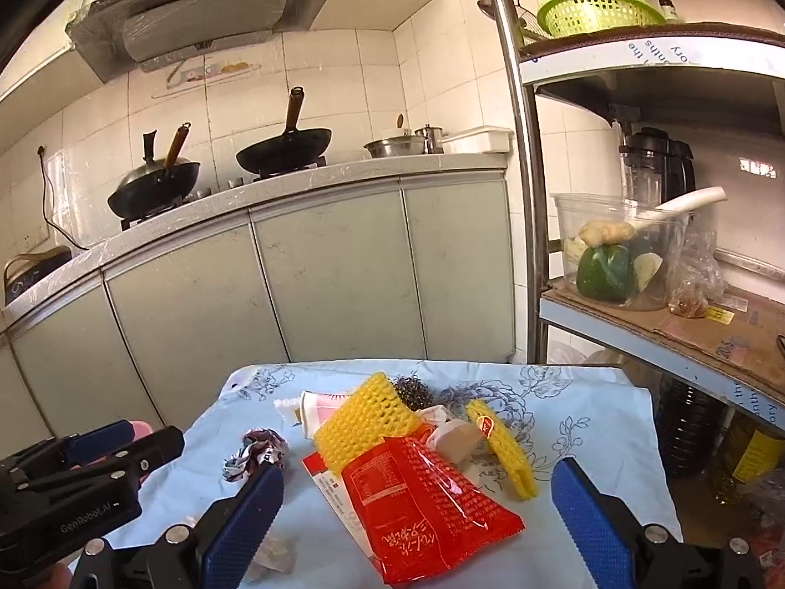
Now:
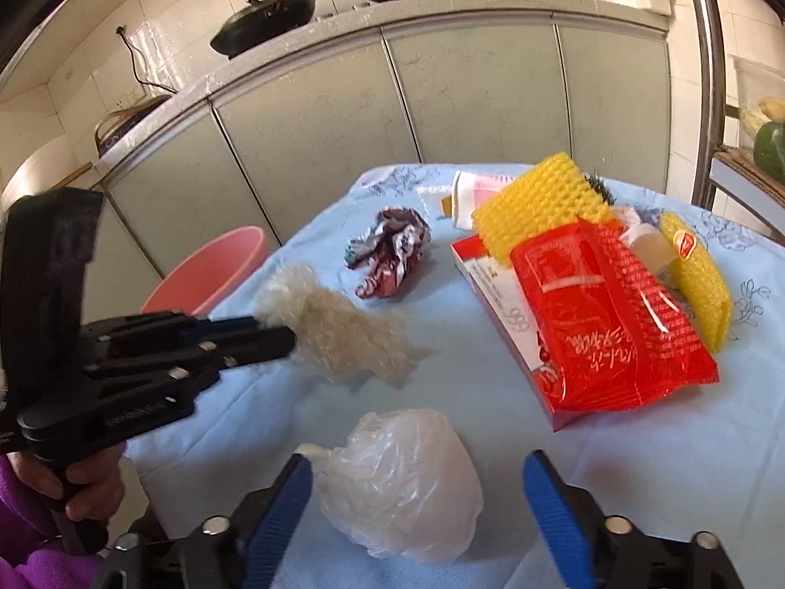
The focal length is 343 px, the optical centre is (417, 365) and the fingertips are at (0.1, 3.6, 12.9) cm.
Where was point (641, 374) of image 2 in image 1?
[445, 548]
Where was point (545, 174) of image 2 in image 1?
[366, 395]
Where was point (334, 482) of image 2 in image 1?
out of view
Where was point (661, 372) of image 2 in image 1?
[465, 540]
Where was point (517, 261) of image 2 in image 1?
[346, 479]
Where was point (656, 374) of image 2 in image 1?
[460, 544]
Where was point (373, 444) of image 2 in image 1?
out of view
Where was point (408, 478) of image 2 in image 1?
out of view
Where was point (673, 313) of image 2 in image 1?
[470, 494]
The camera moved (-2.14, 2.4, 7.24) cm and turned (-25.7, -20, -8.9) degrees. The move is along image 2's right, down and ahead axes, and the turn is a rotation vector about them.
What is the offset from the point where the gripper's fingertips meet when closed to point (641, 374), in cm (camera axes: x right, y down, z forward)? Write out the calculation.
Match in image 1: (445, 548)
Lens distortion: too large to triangulate
Estimated depth ≈ 12.0 cm
Right of the camera ≈ 9.3 cm
Down from the camera ≈ 0.4 cm
Offset = (right, down, depth) - fingertips = (9.3, 0.4, 12.0) - (0.1, 3.6, 12.9) = (9.2, -3.2, -0.9) cm
Between the fingers? no
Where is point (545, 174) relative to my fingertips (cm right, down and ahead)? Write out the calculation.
Match in image 1: (366, 395)
Lens distortion: too large to triangulate
Estimated depth ≈ 17.8 cm
Right of the camera ≈ 8.0 cm
Down from the camera ≈ -11.9 cm
Offset = (right, down, depth) - fingertips = (8.0, -11.9, 17.8) - (0.1, 3.6, 12.9) = (7.9, -15.5, 4.9) cm
Between the fingers? no
